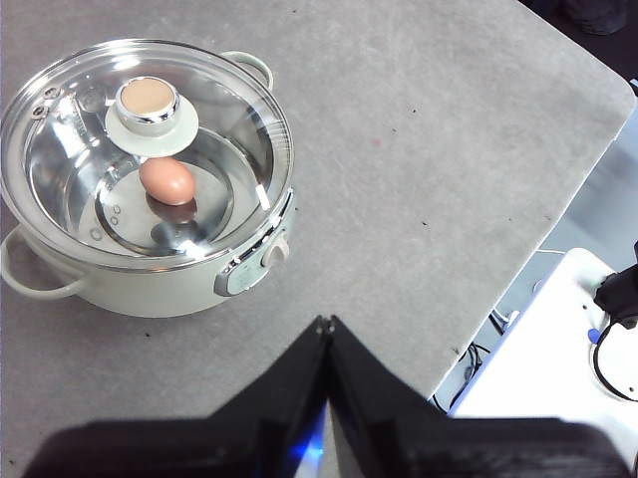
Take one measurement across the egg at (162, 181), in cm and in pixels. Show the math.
Real size ≈ 4.9 cm
Endpoints: (141, 181), (193, 181)
Apparent size = 193 − 141 = 52 px
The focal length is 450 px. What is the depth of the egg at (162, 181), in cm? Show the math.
Depth = focal length × real size / apparent size = 450 × 4.9 / 52 = 42.4 cm
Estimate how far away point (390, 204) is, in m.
0.583
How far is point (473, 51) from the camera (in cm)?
74.7
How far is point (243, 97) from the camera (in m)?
0.452
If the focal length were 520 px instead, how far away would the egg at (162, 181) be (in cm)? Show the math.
Depth = focal length × real size / apparent size = 520 × 4.9 / 52 = 49.0 cm
